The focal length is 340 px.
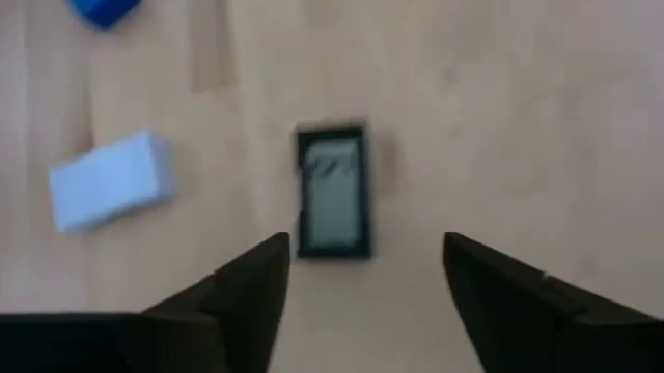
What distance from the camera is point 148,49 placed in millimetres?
199

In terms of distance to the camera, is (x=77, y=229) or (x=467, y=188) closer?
(x=467, y=188)

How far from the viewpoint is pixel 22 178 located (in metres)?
0.202

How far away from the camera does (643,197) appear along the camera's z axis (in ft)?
0.450

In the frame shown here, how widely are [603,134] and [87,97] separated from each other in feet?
0.900

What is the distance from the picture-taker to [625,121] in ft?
0.469

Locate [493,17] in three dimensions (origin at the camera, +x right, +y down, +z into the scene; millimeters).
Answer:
(77, -84, 162)

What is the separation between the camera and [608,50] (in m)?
0.149

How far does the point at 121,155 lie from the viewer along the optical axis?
6.74 inches

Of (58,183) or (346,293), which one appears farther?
(58,183)

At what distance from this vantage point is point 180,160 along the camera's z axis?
18.3 centimetres

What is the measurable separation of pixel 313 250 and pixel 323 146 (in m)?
0.046

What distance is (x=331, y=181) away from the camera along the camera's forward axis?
0.487 ft

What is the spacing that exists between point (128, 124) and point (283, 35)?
0.103 meters

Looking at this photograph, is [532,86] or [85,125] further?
[85,125]

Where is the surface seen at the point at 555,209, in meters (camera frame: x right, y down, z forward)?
(0.095, 0.009, 0.143)

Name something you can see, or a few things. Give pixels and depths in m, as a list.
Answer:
- grey screen (332,192): 0.148 m

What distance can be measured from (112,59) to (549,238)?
0.256 meters
